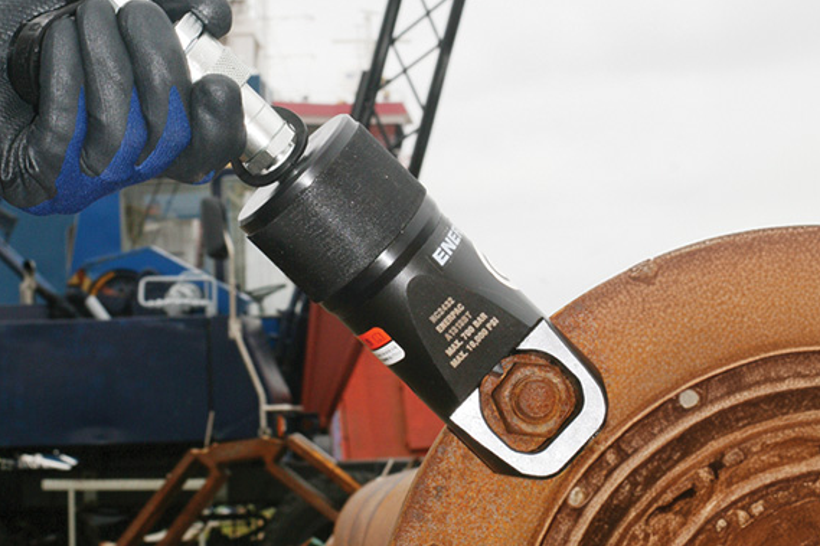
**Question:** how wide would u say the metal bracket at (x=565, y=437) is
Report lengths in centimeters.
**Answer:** 6.6cm

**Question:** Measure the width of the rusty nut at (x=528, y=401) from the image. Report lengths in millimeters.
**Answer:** 43mm

